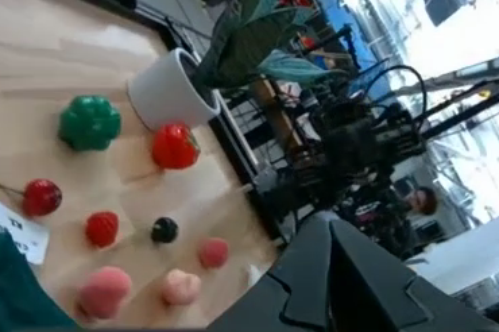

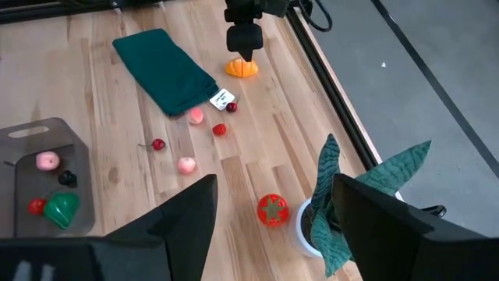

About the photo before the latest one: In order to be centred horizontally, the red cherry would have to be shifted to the right.
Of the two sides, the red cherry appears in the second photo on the left.
